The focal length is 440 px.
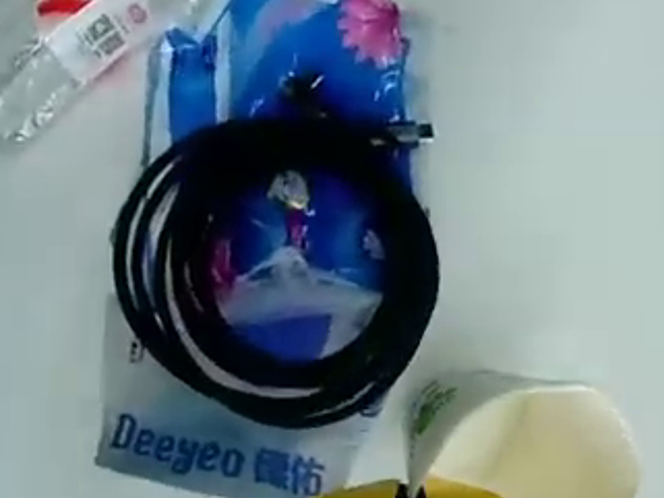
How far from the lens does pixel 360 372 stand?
0.445 ft

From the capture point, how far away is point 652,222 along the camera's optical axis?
180 millimetres

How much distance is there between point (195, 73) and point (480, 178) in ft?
0.441

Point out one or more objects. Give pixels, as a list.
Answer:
- coiled black cable [274, 267]
- paper cup [532, 453]

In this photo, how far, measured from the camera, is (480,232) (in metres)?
0.181

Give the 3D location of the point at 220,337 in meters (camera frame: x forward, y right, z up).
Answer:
(0.137, -0.037, -0.028)

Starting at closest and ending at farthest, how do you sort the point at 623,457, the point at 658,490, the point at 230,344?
1. the point at 623,457
2. the point at 230,344
3. the point at 658,490

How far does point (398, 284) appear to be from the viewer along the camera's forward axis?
0.149 meters

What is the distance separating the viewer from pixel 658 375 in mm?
168

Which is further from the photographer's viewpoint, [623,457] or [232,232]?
[232,232]

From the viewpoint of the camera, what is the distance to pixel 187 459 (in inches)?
5.83

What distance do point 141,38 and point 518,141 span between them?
7.47 inches

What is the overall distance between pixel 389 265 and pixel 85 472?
0.177 metres

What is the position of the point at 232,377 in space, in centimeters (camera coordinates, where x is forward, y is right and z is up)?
(13.7, -3.3, -4.1)

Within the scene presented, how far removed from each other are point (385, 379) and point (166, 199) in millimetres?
104

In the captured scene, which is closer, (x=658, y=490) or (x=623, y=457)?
(x=623, y=457)

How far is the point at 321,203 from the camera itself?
15.6 centimetres

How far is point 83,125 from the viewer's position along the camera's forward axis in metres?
0.194
